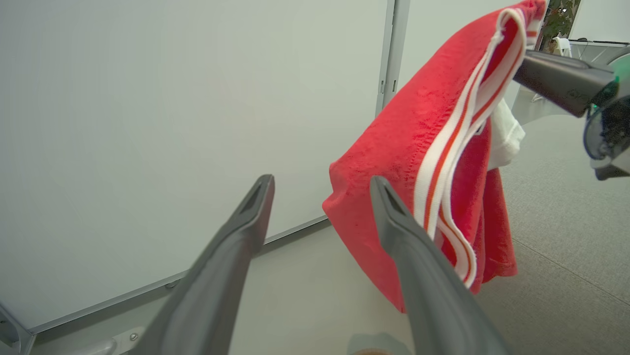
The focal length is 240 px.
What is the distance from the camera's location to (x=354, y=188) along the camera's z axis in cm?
17.0

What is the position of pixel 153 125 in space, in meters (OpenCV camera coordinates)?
(-0.310, -0.081, 0.447)

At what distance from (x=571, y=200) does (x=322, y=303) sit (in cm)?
56.8

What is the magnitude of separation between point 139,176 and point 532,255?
704 mm

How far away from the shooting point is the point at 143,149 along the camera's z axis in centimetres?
45.2

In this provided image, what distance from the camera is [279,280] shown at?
2.216 ft

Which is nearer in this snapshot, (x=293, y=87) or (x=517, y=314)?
(x=517, y=314)

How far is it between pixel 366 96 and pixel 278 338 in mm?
668

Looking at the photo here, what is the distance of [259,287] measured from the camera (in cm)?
65.3

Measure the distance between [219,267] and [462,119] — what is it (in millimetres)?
132

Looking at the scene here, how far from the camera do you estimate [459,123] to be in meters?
0.126

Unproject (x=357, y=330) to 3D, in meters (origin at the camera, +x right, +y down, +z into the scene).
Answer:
(0.095, 0.383, 0.555)

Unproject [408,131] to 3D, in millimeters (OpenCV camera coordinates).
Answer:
(56, -22, 147)

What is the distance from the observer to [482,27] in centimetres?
12.8

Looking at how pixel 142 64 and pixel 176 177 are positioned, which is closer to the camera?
pixel 142 64

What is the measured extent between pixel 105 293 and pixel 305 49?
72.2 cm

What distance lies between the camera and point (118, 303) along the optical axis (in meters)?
0.595

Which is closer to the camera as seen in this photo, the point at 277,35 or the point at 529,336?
the point at 529,336

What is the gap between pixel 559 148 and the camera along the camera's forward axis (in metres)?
0.592

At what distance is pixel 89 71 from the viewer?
365 mm

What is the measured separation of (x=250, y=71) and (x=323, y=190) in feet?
1.335

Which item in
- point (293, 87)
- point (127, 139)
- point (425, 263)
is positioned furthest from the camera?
point (293, 87)

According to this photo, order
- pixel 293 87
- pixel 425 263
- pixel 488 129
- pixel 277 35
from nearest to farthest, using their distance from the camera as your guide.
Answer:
pixel 425 263, pixel 488 129, pixel 277 35, pixel 293 87
